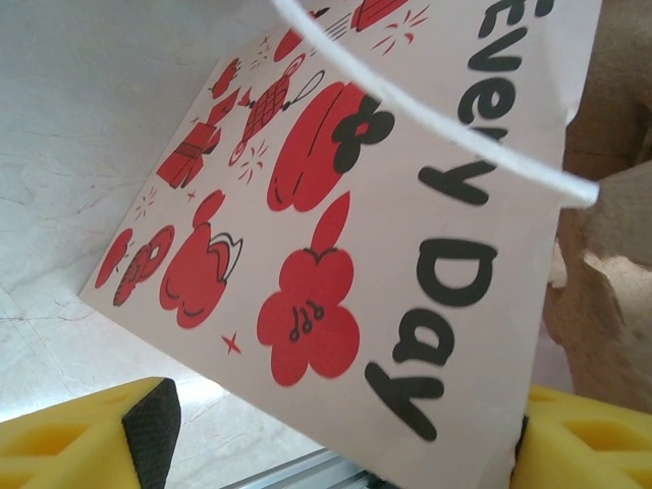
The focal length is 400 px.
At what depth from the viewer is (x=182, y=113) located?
29.3 cm

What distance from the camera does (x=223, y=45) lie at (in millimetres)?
312

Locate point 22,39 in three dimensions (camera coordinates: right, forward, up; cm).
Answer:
(-17.1, 22.8, 11.9)

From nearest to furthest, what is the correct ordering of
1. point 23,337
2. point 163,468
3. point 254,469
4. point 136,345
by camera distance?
point 163,468 → point 23,337 → point 136,345 → point 254,469

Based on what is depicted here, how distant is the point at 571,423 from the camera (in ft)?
0.223

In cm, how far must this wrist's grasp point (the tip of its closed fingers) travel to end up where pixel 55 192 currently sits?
23.0

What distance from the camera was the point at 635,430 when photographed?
6.5 cm

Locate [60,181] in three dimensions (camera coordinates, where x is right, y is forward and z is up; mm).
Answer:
(-159, 243, 39)

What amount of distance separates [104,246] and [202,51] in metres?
0.161

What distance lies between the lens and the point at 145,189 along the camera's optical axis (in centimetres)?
25.9

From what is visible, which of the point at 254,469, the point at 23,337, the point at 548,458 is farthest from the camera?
the point at 254,469

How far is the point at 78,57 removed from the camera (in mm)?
247

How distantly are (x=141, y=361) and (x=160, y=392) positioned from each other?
0.224 meters

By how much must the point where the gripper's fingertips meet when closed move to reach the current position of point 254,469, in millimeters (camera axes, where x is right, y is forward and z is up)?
(-59, 258, -162)

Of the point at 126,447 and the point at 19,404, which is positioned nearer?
the point at 126,447

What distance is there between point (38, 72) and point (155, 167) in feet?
0.269

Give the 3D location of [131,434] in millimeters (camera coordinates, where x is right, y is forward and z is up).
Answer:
(-34, 72, -34)

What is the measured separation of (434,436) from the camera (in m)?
0.070

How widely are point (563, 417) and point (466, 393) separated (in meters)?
0.017

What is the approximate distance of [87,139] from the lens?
0.826 ft

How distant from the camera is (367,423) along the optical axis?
0.257 ft

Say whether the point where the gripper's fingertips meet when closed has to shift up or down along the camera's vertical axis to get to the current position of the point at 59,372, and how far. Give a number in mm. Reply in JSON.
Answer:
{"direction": "down", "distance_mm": 44}

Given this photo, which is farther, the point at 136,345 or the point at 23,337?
the point at 136,345

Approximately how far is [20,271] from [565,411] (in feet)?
0.894

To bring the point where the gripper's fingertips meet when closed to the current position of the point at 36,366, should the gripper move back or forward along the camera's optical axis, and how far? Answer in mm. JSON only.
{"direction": "forward", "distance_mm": 146}

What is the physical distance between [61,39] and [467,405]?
29.3cm
